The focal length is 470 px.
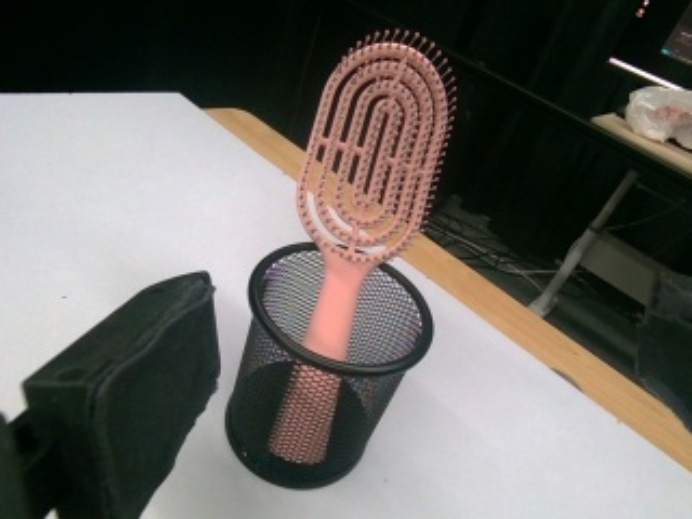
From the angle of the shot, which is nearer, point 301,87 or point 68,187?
point 68,187

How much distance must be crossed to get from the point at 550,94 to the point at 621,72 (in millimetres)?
479

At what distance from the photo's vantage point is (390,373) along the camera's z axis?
0.651 ft

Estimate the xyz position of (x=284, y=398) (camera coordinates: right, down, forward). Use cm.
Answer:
(-2.7, 6.3, 21.4)

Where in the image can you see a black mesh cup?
(325, 390)

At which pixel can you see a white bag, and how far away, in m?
(671, 115), 1.078 m

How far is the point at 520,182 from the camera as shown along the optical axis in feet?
6.487

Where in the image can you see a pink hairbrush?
(375,163)

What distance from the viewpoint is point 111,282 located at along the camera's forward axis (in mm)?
327

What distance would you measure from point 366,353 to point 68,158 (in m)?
0.319

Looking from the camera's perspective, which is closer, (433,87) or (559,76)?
(433,87)

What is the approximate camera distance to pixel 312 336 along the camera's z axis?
24.0 centimetres

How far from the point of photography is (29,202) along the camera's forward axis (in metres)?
0.365

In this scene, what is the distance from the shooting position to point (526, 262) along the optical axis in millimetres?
2061

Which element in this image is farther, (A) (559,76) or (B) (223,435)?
(A) (559,76)

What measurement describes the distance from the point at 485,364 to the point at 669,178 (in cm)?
79.8

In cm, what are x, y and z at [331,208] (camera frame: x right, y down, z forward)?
(-0.7, -2.7, 25.4)

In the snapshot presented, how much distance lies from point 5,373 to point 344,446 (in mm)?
180

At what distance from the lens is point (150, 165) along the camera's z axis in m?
0.455

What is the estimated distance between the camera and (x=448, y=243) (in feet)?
6.579
